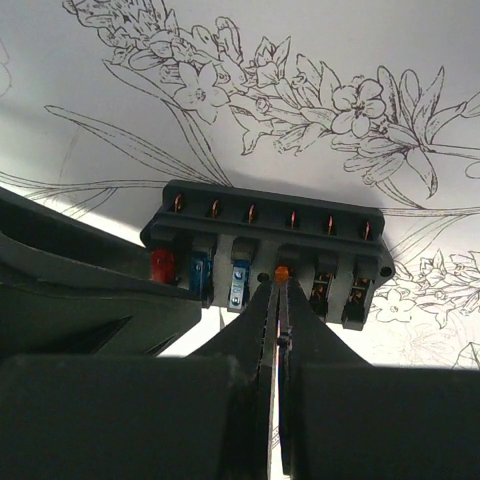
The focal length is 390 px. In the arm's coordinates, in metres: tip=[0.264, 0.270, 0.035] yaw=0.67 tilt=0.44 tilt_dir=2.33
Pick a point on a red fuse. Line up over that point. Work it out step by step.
Red fuse: at (163, 272)
Where the gripper would land: (274, 247)
Offset right in the image ≈ -0.040 m
Offset up in the image ≈ 0.006 m (measured parallel to the ground, though from here the point appears below the landing spot)
Image right, in the arm's axes = (cos(yaw), sin(yaw)) = (cos(0.67), sin(0.67)) = (0.784, 0.621)
Image up, in the arm's axes = (-sin(yaw), cos(yaw)) = (-0.621, 0.784)
Move = offset right * image right + offset up * image up = -0.040 * (0.784, 0.621) + 0.006 * (-0.621, 0.784) = (-0.035, -0.020) m
Goal = tip + move = (0.264, 0.270) + (-0.035, -0.020) = (0.229, 0.250) m
Length of the move = sqrt((-0.035)^2 + (-0.020)^2) = 0.040 m
Lined up to begin with (within 0.02 m)? 0.040 >= 0.02, so no
